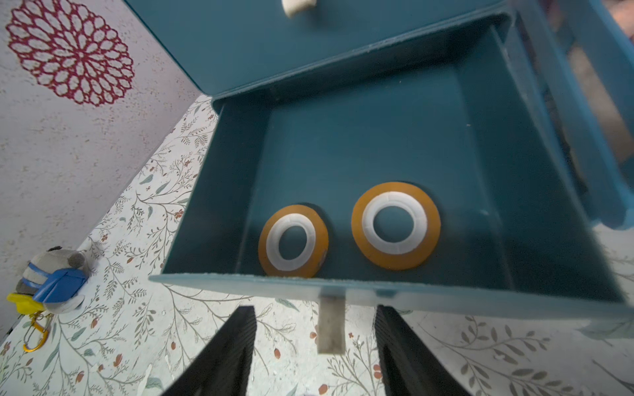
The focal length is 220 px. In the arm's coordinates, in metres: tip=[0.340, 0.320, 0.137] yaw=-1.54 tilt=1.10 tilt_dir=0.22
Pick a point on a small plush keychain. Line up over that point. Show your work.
Small plush keychain: at (52, 287)
Going straight down, the gripper lands at: (323, 323)
Gap right in the picture ~ -0.433 m
Gap up in the picture ~ 0.061 m
Picture right, in the arm's axes = (cos(yaw), sin(yaw)) = (cos(-1.54), sin(-1.54)) = (0.031, -1.000)
Picture up, in the arm's axes = (-sin(yaw), cos(yaw)) = (1.000, 0.031)
Move = gap right * picture right + gap up * picture up = -0.433 * (0.031, -1.000) + 0.061 * (1.000, 0.031) = (0.048, 0.435) m
Target = tip + move = (0.340, 0.320) + (0.048, 0.435) = (0.388, 0.755) m
Distance to move = sqrt(0.048**2 + 0.435**2) = 0.438 m
Lined up before moving (within 0.02 m)? 0.438 >= 0.02, so no
